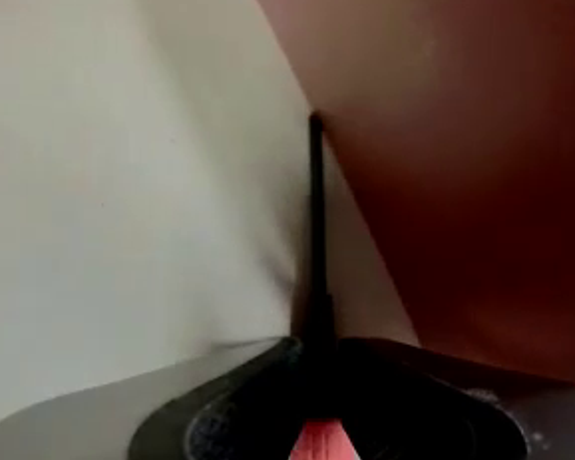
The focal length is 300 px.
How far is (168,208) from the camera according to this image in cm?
9.9

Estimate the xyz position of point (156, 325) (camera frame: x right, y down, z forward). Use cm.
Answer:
(-4.2, 3.1, 9.4)

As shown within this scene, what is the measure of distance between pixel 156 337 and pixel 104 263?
2.8cm

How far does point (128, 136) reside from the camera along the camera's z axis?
9.3 centimetres

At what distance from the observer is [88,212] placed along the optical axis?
0.086m

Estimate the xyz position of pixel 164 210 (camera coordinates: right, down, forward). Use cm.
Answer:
(-4.1, -0.6, 9.8)

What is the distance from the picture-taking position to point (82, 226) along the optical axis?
0.277 feet

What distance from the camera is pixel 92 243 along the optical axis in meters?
0.086

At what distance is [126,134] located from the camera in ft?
0.303

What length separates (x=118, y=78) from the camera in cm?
9.1

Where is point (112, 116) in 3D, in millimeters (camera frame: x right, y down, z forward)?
(-59, -36, 90)

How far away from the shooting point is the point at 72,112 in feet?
0.273

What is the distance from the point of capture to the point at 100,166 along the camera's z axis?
8.8 centimetres
